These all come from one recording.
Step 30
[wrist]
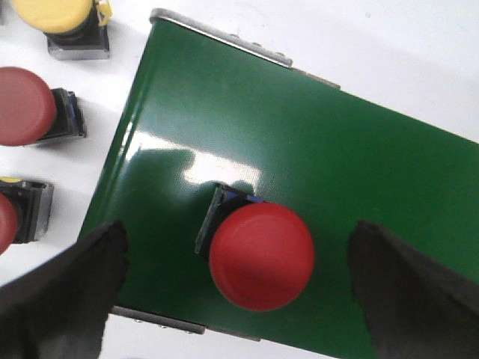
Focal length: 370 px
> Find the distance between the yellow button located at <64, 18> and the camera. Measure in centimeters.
18.3 cm
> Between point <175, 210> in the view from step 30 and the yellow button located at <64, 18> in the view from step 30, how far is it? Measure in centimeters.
11.1 cm
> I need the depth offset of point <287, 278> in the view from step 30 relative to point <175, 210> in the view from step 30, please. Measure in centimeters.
-6.0 cm
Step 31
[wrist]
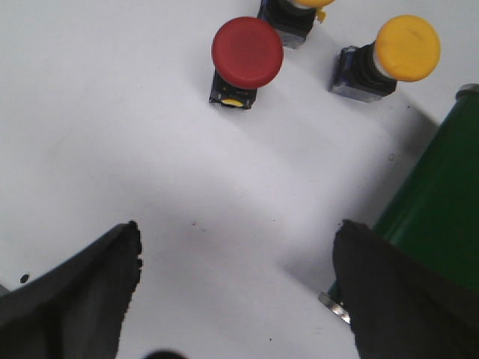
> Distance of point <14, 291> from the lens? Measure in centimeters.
7.4 cm
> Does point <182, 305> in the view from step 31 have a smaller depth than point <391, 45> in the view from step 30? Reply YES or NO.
YES
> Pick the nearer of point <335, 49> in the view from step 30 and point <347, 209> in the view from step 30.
Point <347, 209> in the view from step 30
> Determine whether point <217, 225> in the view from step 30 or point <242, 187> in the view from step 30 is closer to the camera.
Point <217, 225> in the view from step 30
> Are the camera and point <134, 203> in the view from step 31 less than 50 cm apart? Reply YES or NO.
YES
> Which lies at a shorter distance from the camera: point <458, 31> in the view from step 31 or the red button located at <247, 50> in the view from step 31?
The red button located at <247, 50> in the view from step 31
